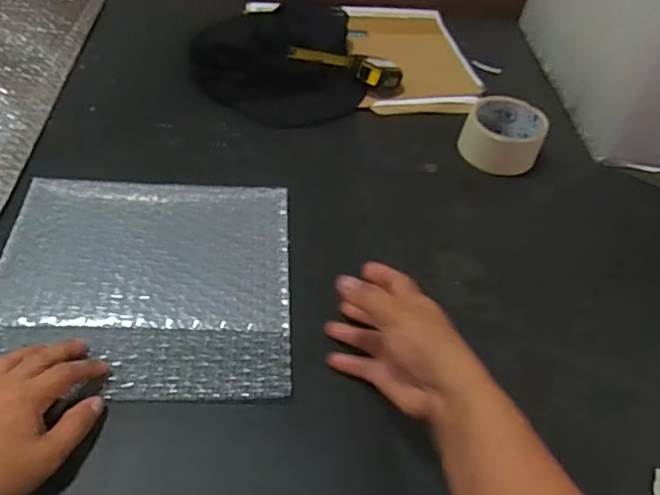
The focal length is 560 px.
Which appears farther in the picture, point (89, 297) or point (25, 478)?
point (89, 297)

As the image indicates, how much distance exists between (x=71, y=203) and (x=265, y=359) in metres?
0.249

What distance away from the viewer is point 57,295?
1.480 ft

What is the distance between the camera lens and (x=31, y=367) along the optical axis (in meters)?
0.379

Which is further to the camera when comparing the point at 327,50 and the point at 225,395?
the point at 327,50

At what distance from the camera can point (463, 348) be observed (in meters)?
0.362

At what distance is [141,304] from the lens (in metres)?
0.458

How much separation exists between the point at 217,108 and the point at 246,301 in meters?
0.304

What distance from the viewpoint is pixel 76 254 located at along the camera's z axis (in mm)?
481

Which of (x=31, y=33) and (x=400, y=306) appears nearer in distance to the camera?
(x=400, y=306)

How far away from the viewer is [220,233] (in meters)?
0.519

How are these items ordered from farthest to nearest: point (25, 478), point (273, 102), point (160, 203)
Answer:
point (273, 102) > point (160, 203) > point (25, 478)

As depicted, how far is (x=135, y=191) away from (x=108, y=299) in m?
0.133

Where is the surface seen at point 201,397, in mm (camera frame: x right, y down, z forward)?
(-96, 112, 410)

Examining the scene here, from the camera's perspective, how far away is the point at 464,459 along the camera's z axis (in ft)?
1.093

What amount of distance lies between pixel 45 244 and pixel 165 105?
10.17 inches

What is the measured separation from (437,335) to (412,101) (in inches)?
15.88

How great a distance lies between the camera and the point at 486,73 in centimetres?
80.4

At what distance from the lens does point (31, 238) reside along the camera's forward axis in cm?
48.7

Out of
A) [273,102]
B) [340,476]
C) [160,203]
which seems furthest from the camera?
[273,102]

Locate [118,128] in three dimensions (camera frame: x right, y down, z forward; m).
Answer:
(-0.246, -0.138, 0.633)

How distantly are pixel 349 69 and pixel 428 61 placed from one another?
0.472 ft

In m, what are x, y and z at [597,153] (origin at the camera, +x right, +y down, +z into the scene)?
(0.312, -0.110, 0.673)
